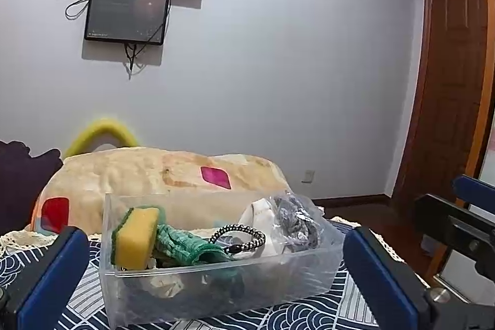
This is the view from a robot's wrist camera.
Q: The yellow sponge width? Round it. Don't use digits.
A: three centimetres
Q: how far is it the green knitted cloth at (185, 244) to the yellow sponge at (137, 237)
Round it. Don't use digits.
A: six centimetres
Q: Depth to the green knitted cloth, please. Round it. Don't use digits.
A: twenty-eight centimetres
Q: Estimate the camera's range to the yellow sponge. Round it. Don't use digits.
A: twenty-four centimetres
